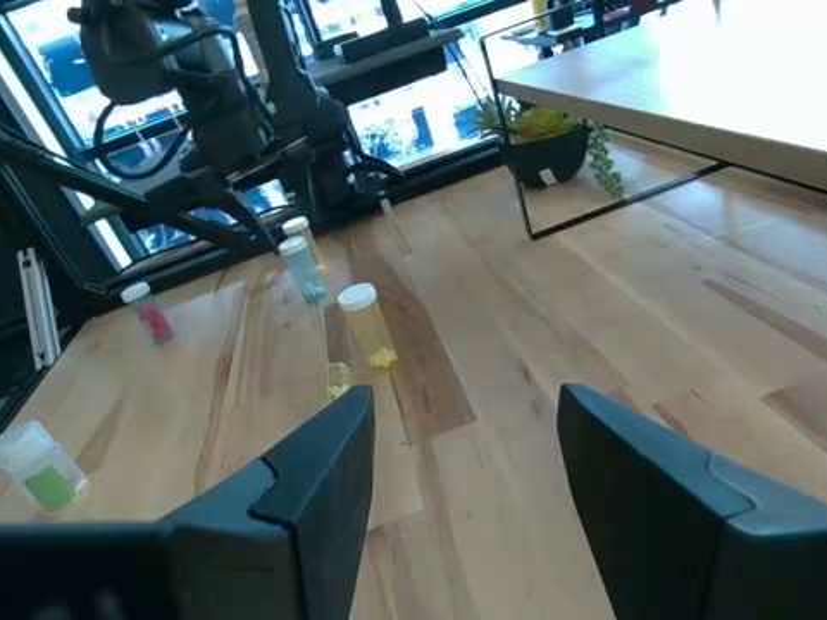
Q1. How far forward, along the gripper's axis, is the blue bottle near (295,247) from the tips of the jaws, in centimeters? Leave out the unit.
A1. 41.5

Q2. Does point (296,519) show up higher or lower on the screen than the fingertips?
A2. lower

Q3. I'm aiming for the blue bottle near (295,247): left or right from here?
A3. left

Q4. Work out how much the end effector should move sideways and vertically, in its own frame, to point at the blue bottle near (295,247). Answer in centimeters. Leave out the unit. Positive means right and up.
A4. (-13.1, -7.3)

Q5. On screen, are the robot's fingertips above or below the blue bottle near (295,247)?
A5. below

